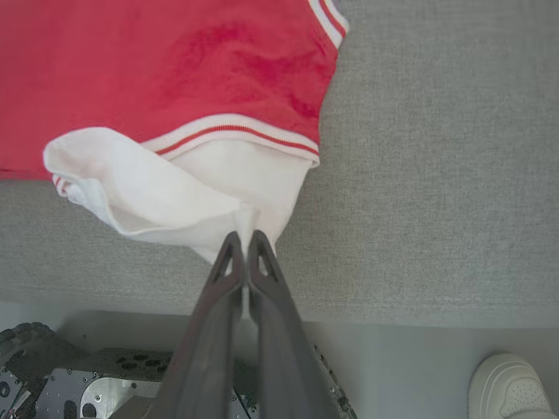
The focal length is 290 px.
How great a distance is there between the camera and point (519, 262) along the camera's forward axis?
187mm

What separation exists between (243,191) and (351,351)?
0.437 m

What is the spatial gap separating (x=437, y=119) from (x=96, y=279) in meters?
0.256

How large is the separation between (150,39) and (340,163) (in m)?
0.144

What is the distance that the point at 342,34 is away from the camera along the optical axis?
18.4 centimetres

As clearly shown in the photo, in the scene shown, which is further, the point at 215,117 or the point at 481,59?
the point at 481,59

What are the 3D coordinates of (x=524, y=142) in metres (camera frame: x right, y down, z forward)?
(0.151, -0.041, 0.188)

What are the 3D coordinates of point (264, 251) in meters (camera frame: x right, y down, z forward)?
(-0.005, 0.014, 0.091)

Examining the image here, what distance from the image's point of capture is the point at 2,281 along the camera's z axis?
20.2 centimetres

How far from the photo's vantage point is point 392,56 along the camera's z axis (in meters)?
0.191

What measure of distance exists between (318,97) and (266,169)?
5.8 cm

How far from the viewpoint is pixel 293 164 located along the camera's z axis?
0.578 ft

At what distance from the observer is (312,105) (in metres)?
0.183

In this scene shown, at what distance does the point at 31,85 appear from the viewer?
0.594 feet

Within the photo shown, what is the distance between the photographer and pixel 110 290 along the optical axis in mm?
197

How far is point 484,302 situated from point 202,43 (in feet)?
0.805

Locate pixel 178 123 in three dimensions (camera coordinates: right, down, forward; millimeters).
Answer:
(-62, -53, 174)

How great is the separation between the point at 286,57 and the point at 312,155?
0.061 metres

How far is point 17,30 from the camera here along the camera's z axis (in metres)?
0.178

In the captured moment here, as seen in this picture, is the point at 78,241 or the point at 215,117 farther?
the point at 78,241

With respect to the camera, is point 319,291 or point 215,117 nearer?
point 215,117
